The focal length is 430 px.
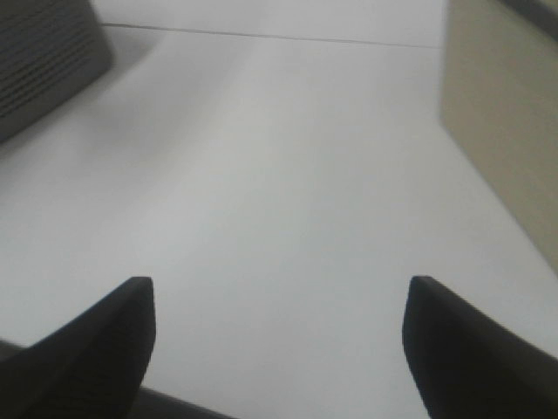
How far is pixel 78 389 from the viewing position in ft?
0.252

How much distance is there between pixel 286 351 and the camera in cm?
30.0

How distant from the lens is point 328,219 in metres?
0.374

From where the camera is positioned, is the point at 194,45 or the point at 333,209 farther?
the point at 194,45

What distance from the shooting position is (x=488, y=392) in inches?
3.11

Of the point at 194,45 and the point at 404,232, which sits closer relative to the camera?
the point at 404,232

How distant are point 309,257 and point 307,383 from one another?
9.8cm

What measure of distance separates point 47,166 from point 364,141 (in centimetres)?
32.2

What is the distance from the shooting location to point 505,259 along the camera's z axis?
335mm

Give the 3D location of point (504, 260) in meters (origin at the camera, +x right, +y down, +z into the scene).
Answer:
(0.171, 0.050, 0.335)

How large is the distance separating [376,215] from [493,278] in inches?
3.93

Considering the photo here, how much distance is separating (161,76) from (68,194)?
0.203 meters

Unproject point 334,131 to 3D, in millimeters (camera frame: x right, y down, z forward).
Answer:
(57, -66, 453)

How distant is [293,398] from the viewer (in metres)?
0.278

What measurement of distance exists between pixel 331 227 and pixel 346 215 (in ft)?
0.062

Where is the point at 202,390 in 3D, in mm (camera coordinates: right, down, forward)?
(-50, 128, 287)

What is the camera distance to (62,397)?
0.071 meters

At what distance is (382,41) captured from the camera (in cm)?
56.0

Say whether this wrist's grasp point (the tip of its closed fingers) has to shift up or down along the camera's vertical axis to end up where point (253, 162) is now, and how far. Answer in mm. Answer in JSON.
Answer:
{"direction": "up", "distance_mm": 63}

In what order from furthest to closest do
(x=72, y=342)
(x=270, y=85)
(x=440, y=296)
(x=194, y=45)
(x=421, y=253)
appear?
(x=194, y=45) → (x=270, y=85) → (x=421, y=253) → (x=440, y=296) → (x=72, y=342)

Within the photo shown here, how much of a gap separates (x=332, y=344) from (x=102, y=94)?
0.404 meters

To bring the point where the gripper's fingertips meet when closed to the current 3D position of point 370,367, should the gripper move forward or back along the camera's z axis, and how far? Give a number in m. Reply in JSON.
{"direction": "forward", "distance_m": 0.167}

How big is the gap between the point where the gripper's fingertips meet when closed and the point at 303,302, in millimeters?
209

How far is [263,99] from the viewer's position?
49.8 cm

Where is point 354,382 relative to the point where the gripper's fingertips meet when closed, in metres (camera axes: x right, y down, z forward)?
(0.048, 0.089, 0.161)

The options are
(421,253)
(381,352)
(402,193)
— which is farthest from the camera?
(402,193)

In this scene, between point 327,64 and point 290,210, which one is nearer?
point 290,210
